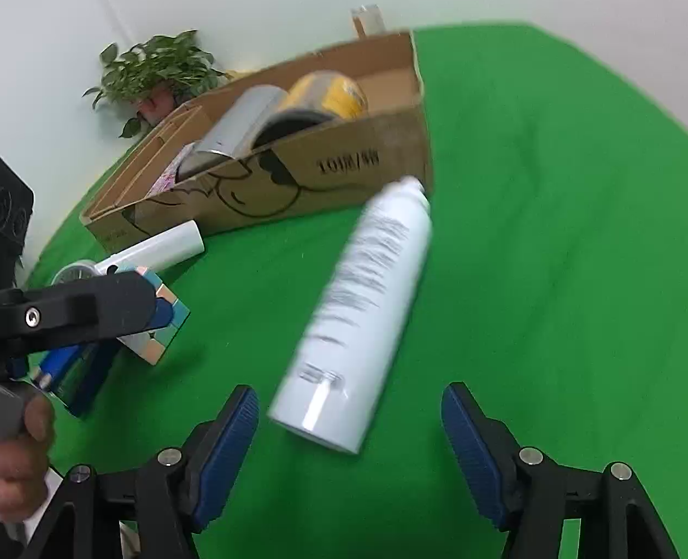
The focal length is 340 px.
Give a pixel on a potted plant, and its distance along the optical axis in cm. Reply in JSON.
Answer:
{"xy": [157, 69], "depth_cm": 80.2}

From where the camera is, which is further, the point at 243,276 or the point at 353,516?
the point at 243,276

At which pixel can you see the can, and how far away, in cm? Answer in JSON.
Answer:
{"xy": [359, 315], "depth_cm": 17.4}

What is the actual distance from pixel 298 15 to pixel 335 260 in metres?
1.005

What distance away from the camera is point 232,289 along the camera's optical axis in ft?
0.913

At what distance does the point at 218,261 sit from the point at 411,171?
0.640 ft

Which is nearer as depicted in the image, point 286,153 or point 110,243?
point 286,153

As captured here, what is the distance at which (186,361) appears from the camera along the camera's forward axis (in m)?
0.246

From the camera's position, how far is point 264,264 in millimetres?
284

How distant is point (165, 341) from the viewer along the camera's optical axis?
26.0cm

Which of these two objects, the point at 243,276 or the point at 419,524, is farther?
the point at 243,276

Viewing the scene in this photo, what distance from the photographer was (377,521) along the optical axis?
14.1 centimetres

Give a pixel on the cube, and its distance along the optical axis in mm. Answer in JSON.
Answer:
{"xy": [181, 313], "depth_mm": 270}

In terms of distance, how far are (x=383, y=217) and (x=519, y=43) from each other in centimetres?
68.7

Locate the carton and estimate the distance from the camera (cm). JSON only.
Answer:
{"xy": [348, 178], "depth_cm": 25.7}

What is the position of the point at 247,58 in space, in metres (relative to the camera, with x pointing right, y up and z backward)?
(-0.336, 0.773, -0.951)

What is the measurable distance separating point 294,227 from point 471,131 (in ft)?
0.709

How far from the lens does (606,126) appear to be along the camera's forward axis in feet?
0.884

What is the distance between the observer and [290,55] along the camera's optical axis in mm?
936

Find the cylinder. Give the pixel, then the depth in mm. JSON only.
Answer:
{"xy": [239, 123], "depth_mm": 306}

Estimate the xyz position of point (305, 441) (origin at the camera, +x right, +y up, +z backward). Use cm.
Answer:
(-2.3, -9.5, -18.1)

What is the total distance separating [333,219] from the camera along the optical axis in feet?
0.951
